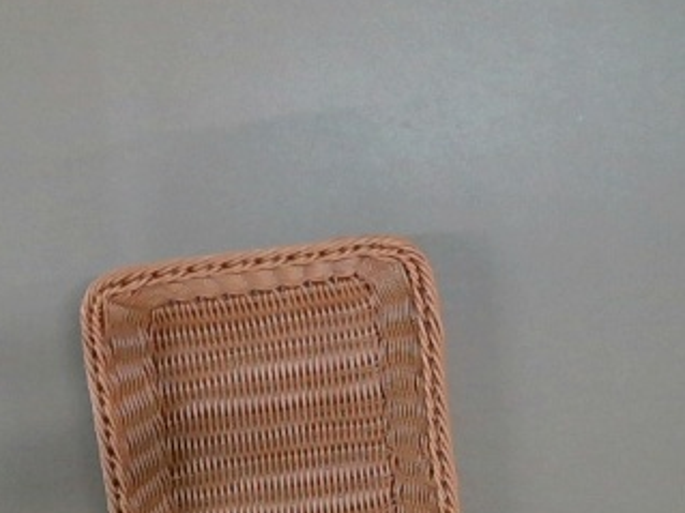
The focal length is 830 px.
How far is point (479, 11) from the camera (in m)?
0.595
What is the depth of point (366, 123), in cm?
60.5
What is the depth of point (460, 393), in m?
0.625
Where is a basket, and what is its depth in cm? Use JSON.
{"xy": [267, 385], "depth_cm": 62.1}
